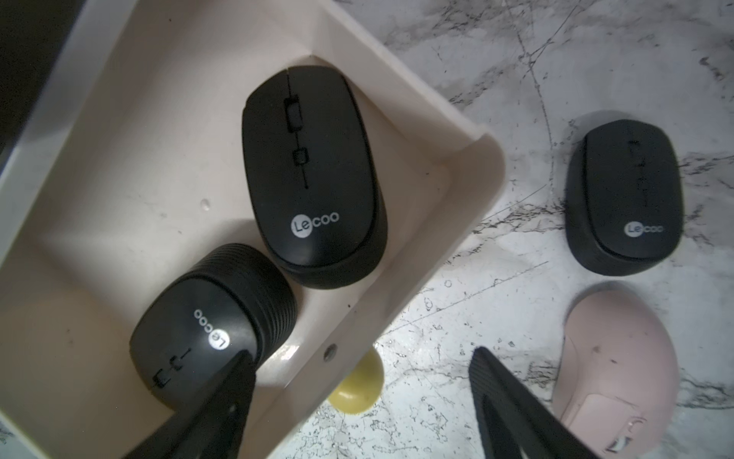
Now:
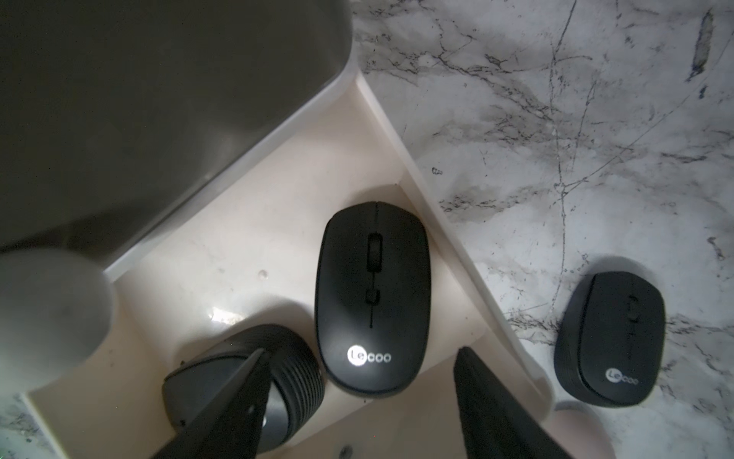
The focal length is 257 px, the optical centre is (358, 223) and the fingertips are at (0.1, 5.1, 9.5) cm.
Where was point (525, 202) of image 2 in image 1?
[493, 85]
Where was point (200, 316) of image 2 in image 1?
[157, 272]
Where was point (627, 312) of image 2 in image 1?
[631, 158]
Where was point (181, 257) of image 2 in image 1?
[122, 217]
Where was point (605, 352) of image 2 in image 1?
[618, 207]
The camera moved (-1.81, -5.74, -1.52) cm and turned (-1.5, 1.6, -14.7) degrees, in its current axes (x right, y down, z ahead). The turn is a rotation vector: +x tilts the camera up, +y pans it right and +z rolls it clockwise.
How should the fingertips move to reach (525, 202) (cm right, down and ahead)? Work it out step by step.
Match in image 1: (493, 85)
Lens distortion: small, but non-square pixels can throw off triangulation
Estimated depth ≈ 20.9 cm
Right of the camera = (x - centre x) * depth / focal length = (525 - 358) * 20.9 / 257 = 13.6 cm
Down from the camera = (y - centre y) * depth / focal length = (202 - 223) * 20.9 / 257 = -1.7 cm
Offset = (right, down, depth) - fingertips = (13.6, -1.7, 20.9) - (0.1, 5.1, 9.5) = (13.5, -6.8, 11.4) cm
Would closing now pinch that exact spot? no
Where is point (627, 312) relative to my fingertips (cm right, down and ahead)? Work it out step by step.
Match in image 1: (631, 158)
Lens distortion: small, but non-square pixels can throw off triangulation
Estimated depth ≈ 18.6 cm
Right of the camera ≈ 19.6 cm
Down from the camera ≈ 6.0 cm
Offset = (right, down, depth) - fingertips = (19.6, 6.0, 18.6) - (0.1, 5.1, 9.5) = (19.5, 0.9, 9.1) cm
Would closing now pinch that exact spot? no
